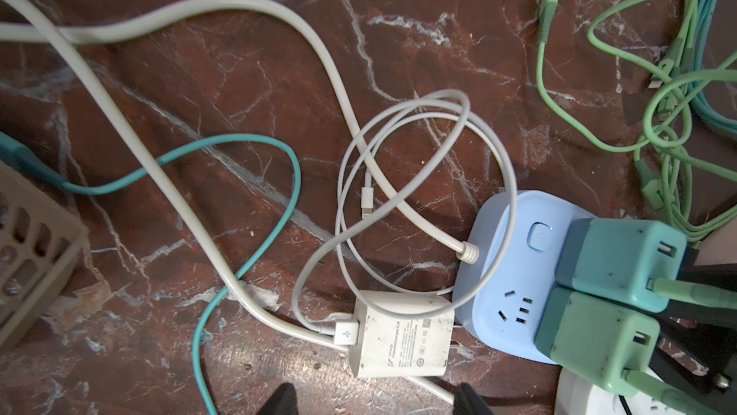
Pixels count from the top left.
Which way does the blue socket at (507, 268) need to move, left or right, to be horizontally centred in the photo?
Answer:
left
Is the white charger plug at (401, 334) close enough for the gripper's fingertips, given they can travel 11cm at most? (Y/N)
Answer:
Y
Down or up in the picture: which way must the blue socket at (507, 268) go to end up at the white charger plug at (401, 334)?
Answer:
down
